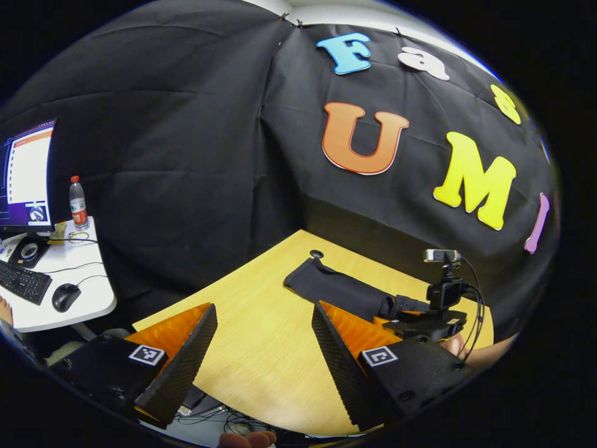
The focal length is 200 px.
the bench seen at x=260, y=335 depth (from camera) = 35.6 centimetres
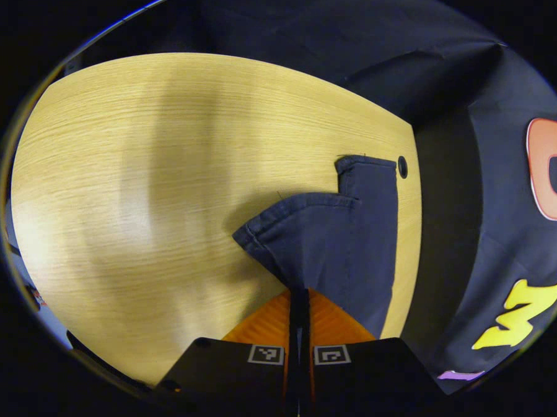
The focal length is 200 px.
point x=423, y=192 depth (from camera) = 44.5 centimetres
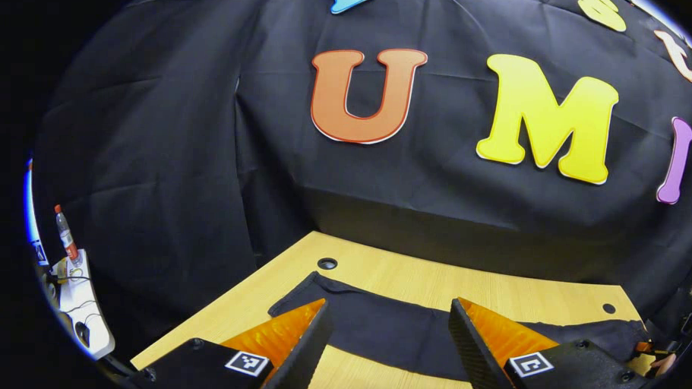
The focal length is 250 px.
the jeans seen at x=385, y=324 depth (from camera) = 40.4 centimetres
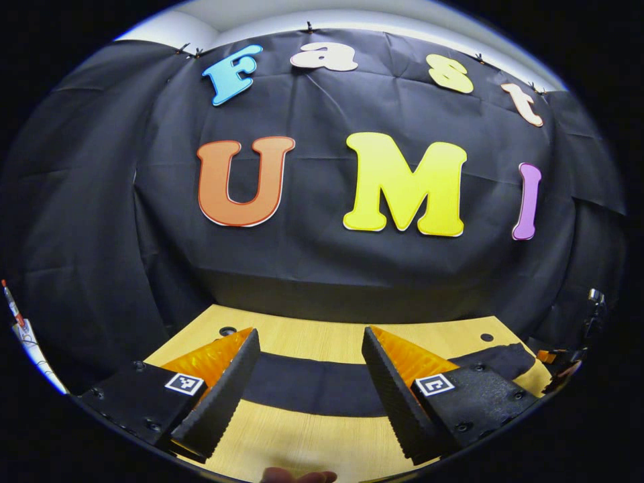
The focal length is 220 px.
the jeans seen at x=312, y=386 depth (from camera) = 36.4 centimetres
